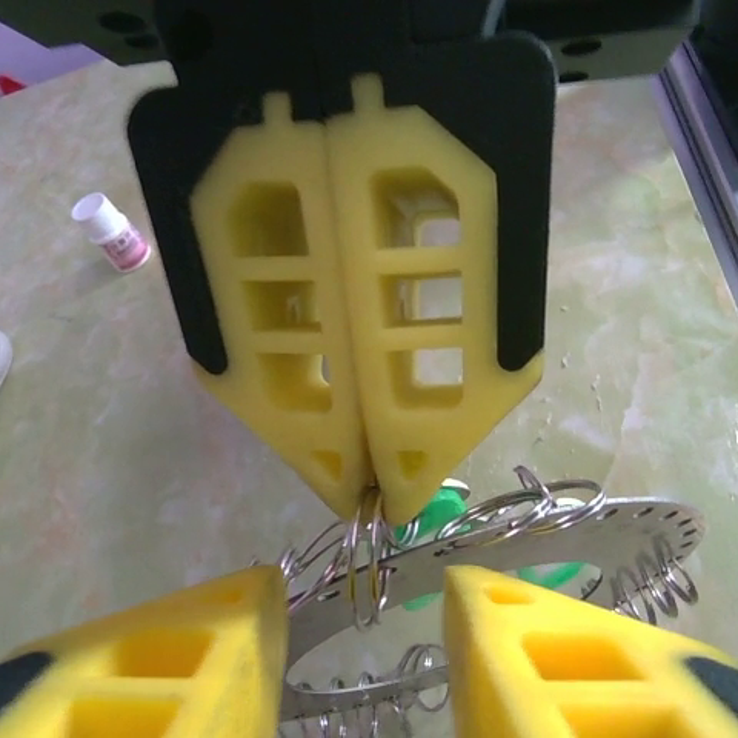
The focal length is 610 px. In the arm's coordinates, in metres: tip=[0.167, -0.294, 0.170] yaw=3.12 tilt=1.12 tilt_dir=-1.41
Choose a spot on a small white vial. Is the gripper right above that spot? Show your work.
Small white vial: pixel (108, 229)
Spot straight below the gripper: (390, 578)
Offset right in the image ≈ -0.224 m
Offset up in the image ≈ 0.262 m
Image right, in the arm's axes = (cos(yaw), sin(yaw)) = (cos(3.12), sin(3.12)) = (-1.000, 0.022)
Image up, in the arm's axes = (-sin(yaw), cos(yaw)) = (-0.022, -1.000)
Move = offset right × image right + offset up × image up = -0.224 × (-1.000, 0.022) + 0.262 × (-0.022, -1.000) = (0.218, -0.267) m
Target = tip + move = (0.167, -0.294) + (0.218, -0.267) = (0.385, -0.561) m
Length of the move = √(0.218² + (-0.267)²) = 0.345 m
Lined up (within 0.02 m)? 0.345 ≥ 0.02, so no
